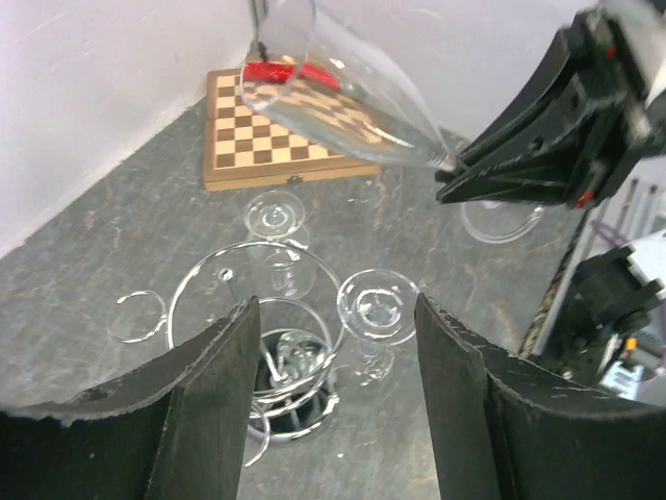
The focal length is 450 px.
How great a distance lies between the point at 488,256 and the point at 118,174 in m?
0.62

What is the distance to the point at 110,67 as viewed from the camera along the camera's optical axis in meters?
0.71

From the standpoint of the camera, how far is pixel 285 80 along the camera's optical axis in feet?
0.66

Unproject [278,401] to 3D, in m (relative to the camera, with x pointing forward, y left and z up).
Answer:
(0.543, 0.066, -0.183)

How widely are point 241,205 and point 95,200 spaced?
243 mm

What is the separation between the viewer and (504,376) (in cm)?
8.3

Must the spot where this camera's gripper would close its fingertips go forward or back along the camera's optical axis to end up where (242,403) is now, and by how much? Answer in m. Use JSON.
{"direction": "back", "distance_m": 0.030}

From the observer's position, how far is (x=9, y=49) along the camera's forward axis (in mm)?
588

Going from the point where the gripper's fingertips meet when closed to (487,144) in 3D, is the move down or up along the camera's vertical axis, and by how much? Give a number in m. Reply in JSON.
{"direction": "up", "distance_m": 0.084}

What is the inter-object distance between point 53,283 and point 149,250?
139 mm

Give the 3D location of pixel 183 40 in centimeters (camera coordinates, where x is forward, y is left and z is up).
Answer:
(80.8, 26.6, 37.4)

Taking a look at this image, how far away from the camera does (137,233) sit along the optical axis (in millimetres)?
704

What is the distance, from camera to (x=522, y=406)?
0.213 ft

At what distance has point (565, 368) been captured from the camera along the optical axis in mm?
560

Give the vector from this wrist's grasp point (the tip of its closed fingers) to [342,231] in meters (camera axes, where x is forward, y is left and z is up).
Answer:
(0.547, -0.014, 0.047)

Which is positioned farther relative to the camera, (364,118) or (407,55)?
(407,55)

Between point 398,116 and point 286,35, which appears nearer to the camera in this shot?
point 286,35

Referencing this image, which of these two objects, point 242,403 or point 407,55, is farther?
point 407,55

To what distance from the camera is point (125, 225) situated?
71.3 centimetres

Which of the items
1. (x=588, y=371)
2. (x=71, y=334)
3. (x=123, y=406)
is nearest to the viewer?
(x=123, y=406)

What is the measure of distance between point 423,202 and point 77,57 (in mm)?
560

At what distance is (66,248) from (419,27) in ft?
2.20

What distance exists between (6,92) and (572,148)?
27.14 inches

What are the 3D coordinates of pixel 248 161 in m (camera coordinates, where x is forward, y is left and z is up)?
(0.746, 0.139, 0.144)

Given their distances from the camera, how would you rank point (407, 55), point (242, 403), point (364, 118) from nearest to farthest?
point (242, 403) → point (364, 118) → point (407, 55)

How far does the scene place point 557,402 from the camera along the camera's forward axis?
0.222ft

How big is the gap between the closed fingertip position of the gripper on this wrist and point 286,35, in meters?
0.13
